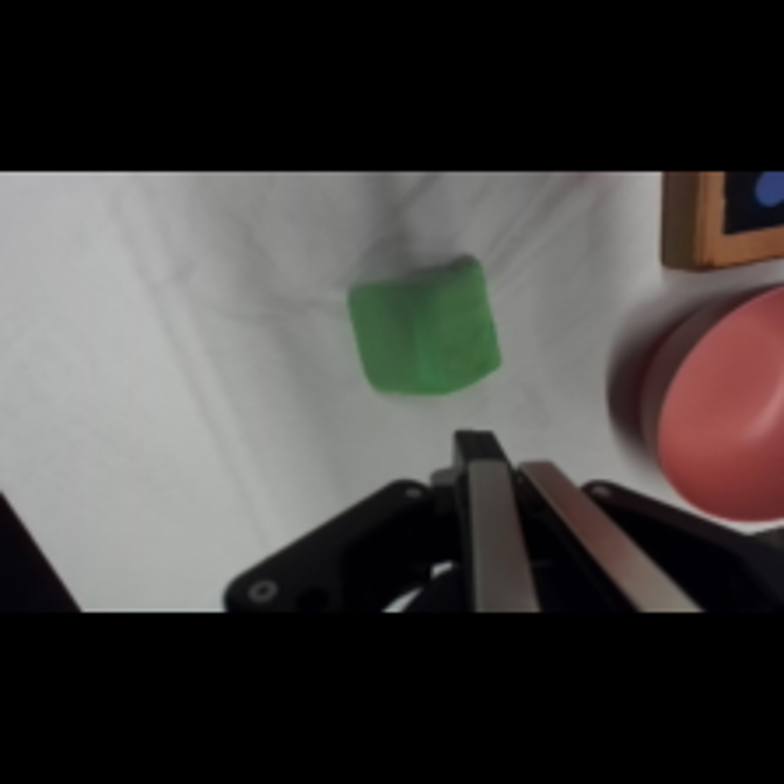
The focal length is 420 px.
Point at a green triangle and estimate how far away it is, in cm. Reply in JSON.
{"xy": [425, 327], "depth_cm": 27.4}
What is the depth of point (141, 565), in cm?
38.3
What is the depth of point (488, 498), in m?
0.100
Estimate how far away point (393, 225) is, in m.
0.296
